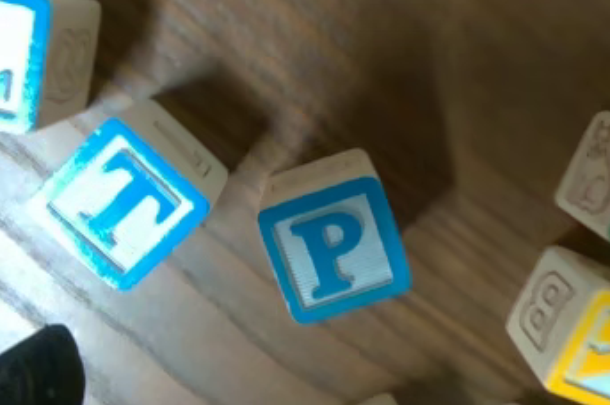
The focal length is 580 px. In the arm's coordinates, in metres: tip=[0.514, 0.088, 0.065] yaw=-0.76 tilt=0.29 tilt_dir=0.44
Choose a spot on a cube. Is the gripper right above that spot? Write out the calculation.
Cube: at (329, 231)
Where the gripper would land: (336, 271)
Offset right in the image ≈ -0.002 m
Offset up in the image ≈ 0.009 m
Image right, in the arm's axes = (cos(yaw), sin(yaw)) = (cos(-0.76), sin(-0.76)) = (0.725, -0.689)
Image up, in the arm's axes = (-sin(yaw), cos(yaw)) = (0.689, 0.725)
Move = offset right * image right + offset up * image up = -0.002 * (0.725, -0.689) + 0.009 * (0.689, 0.725) = (0.005, 0.008) m
New position = tip + move = (0.514, 0.088) + (0.005, 0.008) = (0.519, 0.096) m
Distance to move = sqrt(0.005^2 + 0.008^2) = 0.009 m
Lined up (within 0.02 m)? 0.009 < 0.02, so yes
